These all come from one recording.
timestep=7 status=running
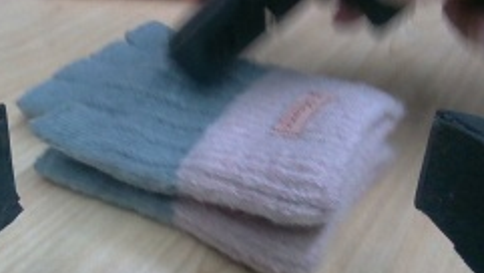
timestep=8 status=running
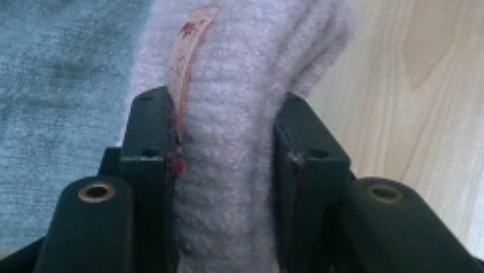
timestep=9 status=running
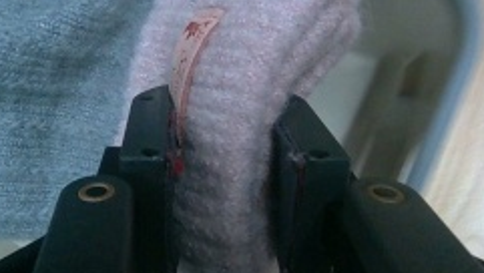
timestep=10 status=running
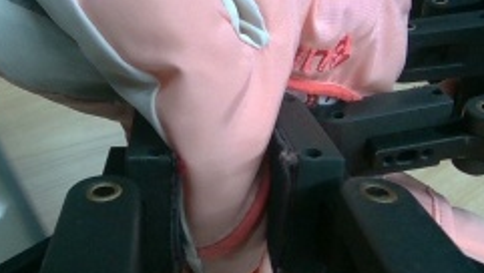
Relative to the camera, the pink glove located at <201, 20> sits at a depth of 7.4 cm.
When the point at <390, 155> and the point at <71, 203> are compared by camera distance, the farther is the point at <390, 155>.
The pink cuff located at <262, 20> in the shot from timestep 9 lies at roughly 9.6 cm from the camera.
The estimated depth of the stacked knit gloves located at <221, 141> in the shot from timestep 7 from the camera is 15.5 cm.
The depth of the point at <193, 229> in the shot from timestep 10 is 9.0 cm.
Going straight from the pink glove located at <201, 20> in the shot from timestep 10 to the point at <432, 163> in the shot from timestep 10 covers 6.6 cm.
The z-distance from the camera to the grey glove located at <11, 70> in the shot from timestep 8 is 11.2 cm.
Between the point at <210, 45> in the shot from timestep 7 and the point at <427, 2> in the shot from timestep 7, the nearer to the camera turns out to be the point at <210, 45> in the shot from timestep 7.
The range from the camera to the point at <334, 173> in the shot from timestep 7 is 13.7 cm.
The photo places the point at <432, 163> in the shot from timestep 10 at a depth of 10.8 cm.
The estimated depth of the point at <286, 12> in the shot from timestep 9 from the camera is 9.6 cm.
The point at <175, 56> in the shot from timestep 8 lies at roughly 10.0 cm from the camera.
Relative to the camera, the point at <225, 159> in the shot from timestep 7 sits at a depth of 14.7 cm.
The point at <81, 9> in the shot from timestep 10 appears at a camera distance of 6.8 cm.
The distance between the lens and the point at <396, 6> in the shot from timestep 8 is 26.0 cm.
